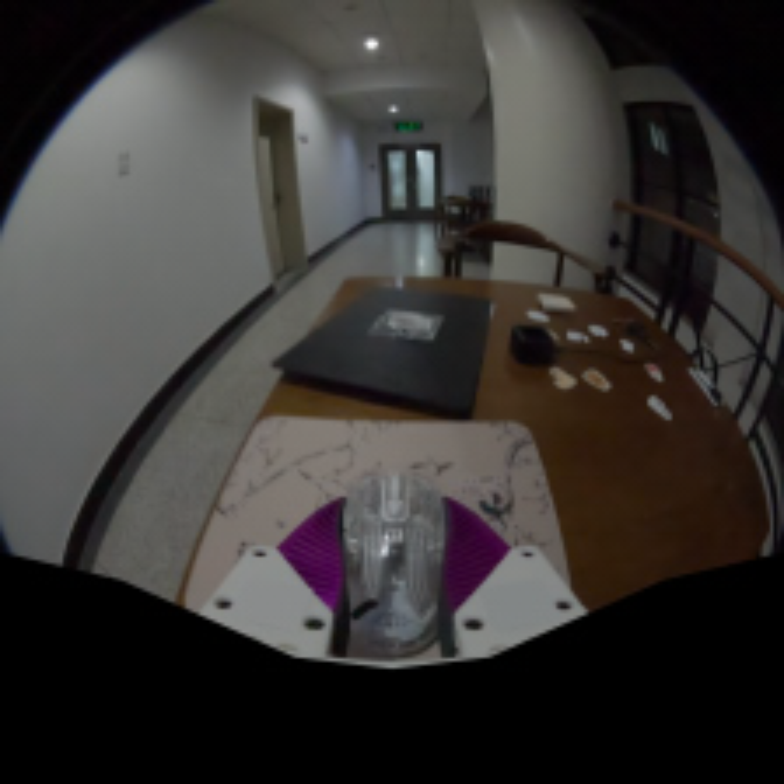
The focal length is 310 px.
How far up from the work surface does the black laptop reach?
0.020 m
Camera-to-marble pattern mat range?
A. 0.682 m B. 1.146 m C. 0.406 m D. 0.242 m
D.
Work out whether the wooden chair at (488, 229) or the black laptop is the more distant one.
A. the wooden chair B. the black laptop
A.
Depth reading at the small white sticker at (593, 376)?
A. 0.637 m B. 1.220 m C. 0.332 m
C.
